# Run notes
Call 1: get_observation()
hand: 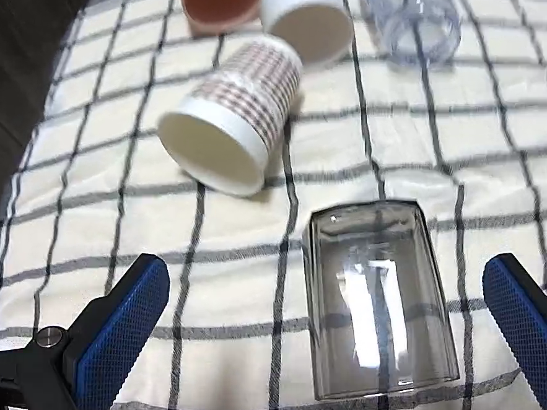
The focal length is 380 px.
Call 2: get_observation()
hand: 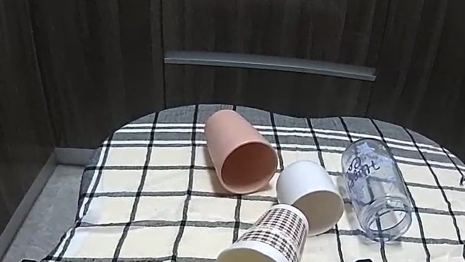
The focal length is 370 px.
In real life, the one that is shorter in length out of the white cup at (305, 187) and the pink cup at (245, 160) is the white cup.
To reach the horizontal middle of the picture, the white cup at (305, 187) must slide left.
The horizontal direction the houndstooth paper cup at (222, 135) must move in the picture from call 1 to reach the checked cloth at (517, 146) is right.
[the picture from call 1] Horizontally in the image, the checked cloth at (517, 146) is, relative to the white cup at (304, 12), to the right.
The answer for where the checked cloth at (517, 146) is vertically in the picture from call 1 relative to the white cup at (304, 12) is down.
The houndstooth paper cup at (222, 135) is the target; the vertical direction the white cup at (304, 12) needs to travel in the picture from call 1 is down.
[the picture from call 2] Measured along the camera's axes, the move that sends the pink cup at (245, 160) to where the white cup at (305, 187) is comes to 50 mm to the right, 27 mm down and 93 mm back.
